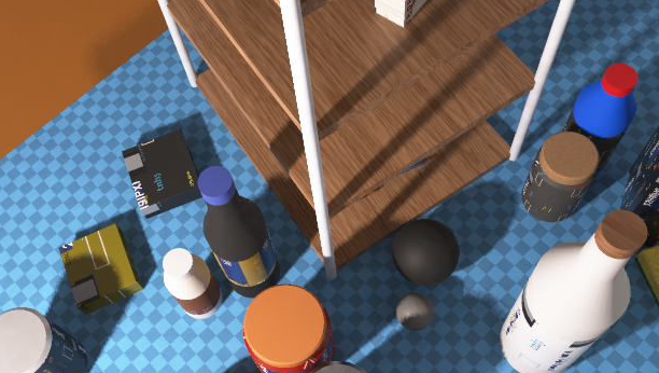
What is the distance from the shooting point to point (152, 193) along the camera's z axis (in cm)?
85.6

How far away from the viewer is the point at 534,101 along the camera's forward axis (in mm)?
768

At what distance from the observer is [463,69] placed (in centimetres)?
75.2

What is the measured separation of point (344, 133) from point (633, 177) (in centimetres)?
33.5

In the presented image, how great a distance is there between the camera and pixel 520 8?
600 mm

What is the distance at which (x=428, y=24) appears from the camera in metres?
0.598

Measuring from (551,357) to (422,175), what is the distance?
26.2 centimetres

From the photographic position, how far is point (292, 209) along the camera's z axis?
0.856 m

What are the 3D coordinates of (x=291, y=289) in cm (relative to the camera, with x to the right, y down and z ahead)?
(-3.7, 9.9, 71.2)

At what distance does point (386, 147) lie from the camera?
28.28 inches

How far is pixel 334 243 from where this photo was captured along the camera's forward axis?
835mm

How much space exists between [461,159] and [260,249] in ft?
0.928

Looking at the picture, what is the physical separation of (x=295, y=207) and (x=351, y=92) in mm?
305

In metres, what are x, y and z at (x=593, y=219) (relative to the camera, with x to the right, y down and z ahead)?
(0.294, 0.037, 0.844)

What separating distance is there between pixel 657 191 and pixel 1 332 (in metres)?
0.647

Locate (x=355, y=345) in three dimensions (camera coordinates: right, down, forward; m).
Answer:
(0.028, 0.170, 0.795)

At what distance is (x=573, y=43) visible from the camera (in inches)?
37.41

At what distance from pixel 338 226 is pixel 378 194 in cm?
6.1
